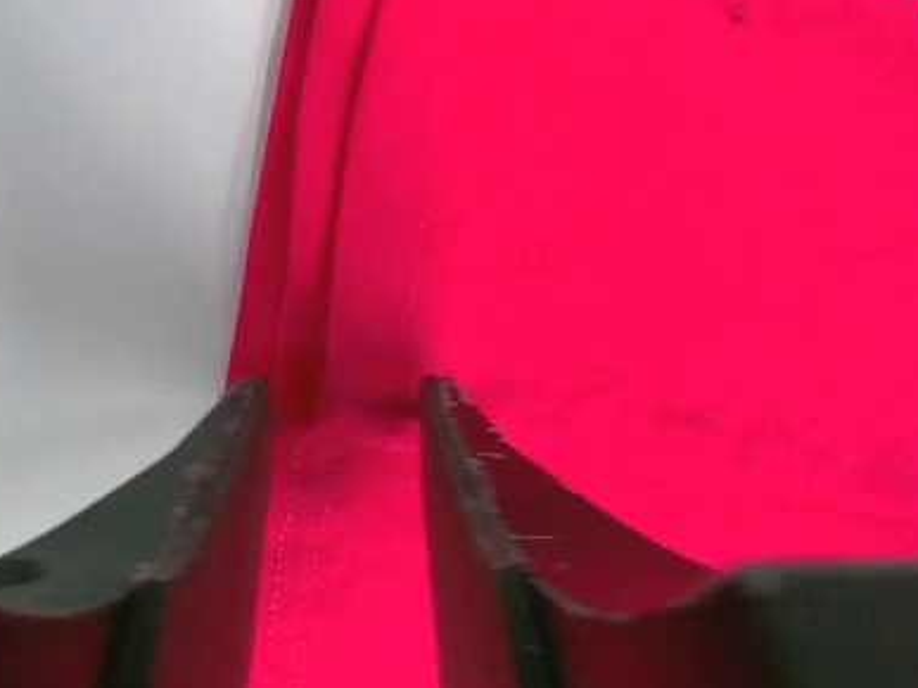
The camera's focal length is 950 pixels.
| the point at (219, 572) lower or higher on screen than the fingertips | Lower |
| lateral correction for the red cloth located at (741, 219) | Right |
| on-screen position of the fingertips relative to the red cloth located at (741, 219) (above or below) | Below |
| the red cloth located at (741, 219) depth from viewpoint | 7 in |
